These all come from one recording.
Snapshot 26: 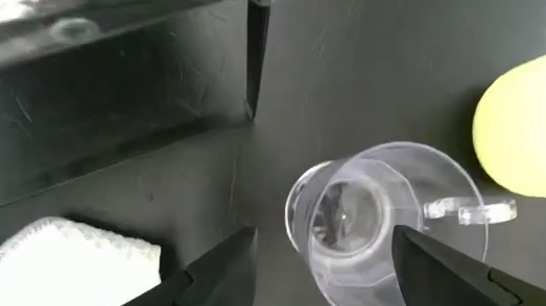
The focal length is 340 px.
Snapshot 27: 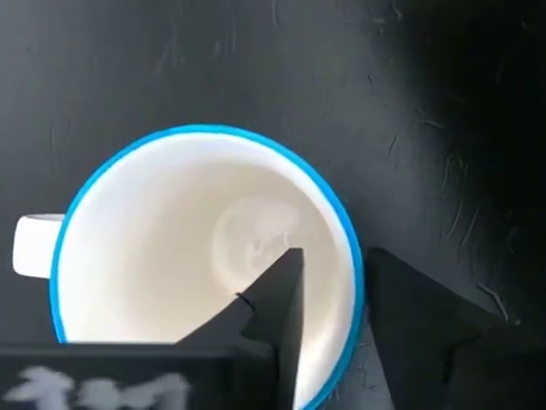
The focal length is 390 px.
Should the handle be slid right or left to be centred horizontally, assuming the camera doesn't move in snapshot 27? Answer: right
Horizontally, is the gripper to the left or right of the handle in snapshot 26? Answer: left
